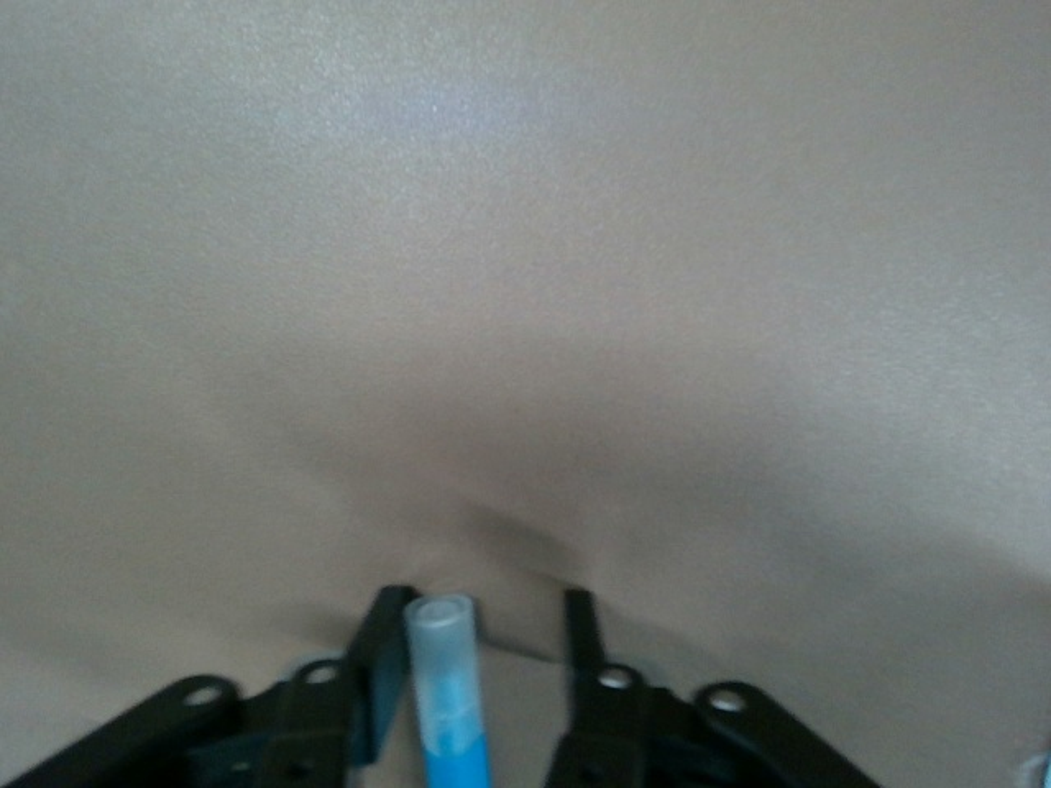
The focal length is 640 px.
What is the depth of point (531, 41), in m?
0.133
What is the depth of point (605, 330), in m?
0.144
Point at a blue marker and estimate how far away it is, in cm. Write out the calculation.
Position in the image: (449, 698)
Endpoints: (415, 696), (481, 690)
Apparent span = √((481 - 415)² + (696 - 690)²) = 66 px
True span ≈ 1.6 cm
Distance = focal length · true span / apparent span = 640 · 1.6 / 66 = 15.5 cm
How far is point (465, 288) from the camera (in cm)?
14.3
